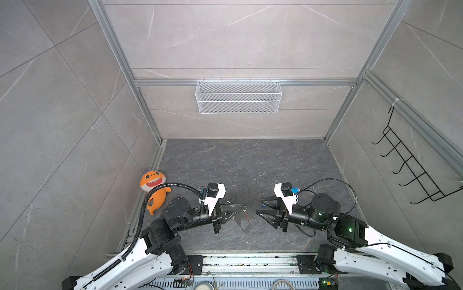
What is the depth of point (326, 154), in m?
1.16
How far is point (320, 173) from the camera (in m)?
1.06
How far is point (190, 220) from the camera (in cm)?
50.7
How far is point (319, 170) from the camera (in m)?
1.07
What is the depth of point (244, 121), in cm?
115.6
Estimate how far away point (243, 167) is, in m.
1.08
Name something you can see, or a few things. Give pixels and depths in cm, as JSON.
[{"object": "black wire hook rack", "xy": [398, 145], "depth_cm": 73.3}]
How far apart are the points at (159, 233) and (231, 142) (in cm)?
81.0
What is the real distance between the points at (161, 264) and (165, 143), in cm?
81.0
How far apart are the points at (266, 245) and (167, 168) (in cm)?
70.1
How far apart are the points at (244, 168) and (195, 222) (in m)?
0.60
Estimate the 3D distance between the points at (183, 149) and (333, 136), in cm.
103.3
